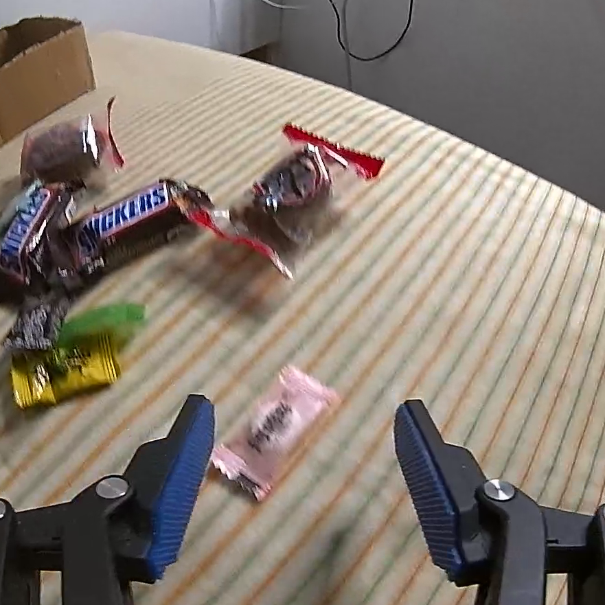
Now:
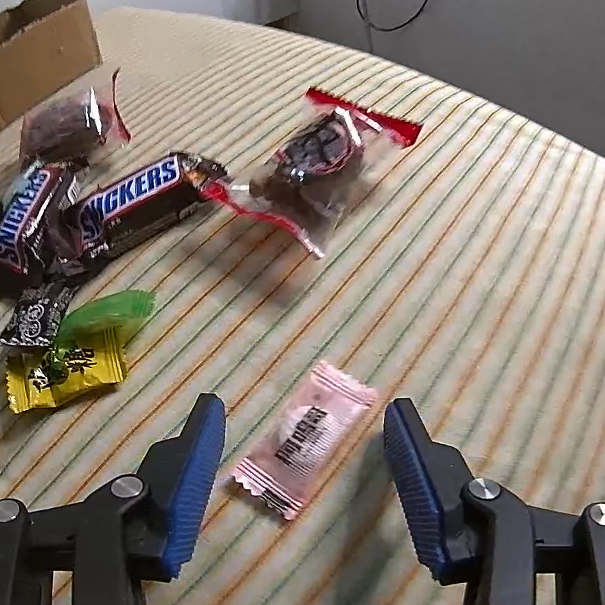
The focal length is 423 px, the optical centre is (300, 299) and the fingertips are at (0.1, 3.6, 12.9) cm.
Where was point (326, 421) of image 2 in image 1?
[291, 416]
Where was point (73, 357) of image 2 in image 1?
[72, 358]
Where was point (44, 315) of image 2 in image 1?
[46, 319]
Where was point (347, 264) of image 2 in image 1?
[313, 283]
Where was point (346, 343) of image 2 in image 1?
[310, 351]
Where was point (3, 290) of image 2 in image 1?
[6, 297]
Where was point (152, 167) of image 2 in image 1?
[143, 193]
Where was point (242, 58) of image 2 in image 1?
[226, 90]
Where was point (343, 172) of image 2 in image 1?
[312, 202]
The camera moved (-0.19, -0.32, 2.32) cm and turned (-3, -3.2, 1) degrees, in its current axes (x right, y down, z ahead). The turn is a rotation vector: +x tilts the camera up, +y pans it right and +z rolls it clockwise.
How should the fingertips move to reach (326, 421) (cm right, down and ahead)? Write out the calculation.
Same point in image 1: (291, 416)
Lens distortion: small
Corrected for the turn = (291, 416) rotated by (3, 3.2, -1) degrees = (316, 392)
Shift in y = 392 − 421 = -29 px
Pixels from centre = 392 − 299 = 93 px
Depth = (focal length × move down − pixels from centre × move ahead) / shift = (423 × (-0.32) − 93 × 2.32) / (-29) = (-135.36 − 215.76) / (-29) = -351.12 / (-29) = 12.1 cm
Right of the camera = (x − centre x) × depth / focal length = (326 − 300) × 12.1 / 423 = 0.7 cm
Down from the camera = (y − centre y) × depth / focal length = (421 − 299) × 12.1 / 423 = 3.5 cm
Offset = (right, down, depth) − fingertips = (0.7, 3.5, 12.1) − (0.1, 3.6, 12.9) = (0.6, -0.1, -0.8) cm
Would the fingertips close on that exact spot? yes
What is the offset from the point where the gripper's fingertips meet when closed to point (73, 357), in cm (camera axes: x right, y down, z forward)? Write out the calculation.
Same point in image 1: (72, 358)
Lens distortion: too large to triangulate
Depth ≈ 12.9 cm
Right of the camera ≈ -7.8 cm
Down from the camera ≈ 2.0 cm
Offset = (right, down, depth) − fingertips = (-7.8, 2.0, 12.9) − (0.1, 3.6, 12.9) = (-7.9, -1.6, 0.0) cm
Would the fingertips close on that exact spot? no
